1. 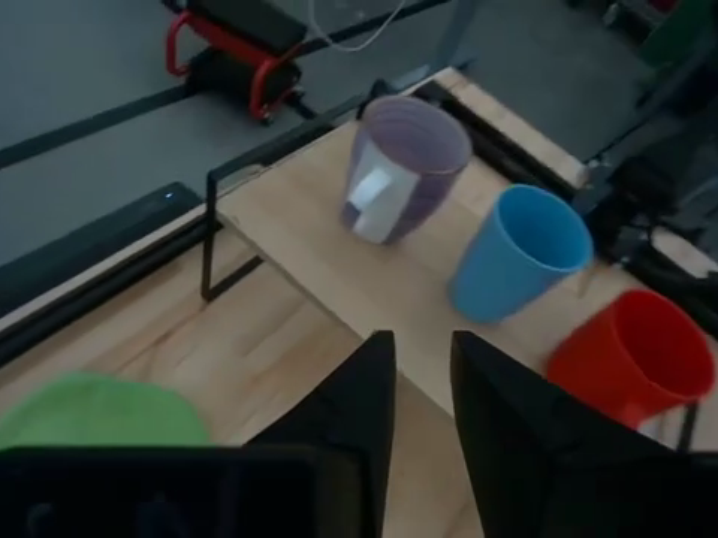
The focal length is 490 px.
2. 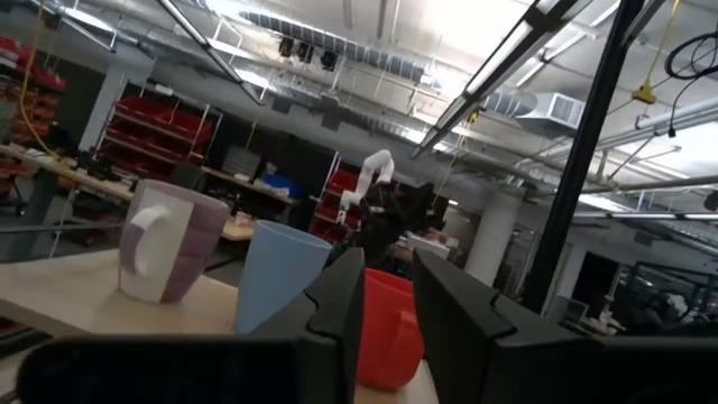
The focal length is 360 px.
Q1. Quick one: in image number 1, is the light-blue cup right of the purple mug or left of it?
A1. right

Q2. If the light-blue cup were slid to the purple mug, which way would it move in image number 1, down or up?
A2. up

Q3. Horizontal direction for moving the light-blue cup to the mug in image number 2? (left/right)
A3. left

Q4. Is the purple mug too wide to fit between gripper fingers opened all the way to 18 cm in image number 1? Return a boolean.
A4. false

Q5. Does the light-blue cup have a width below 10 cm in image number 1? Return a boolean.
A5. true

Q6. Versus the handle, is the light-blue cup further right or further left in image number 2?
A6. right

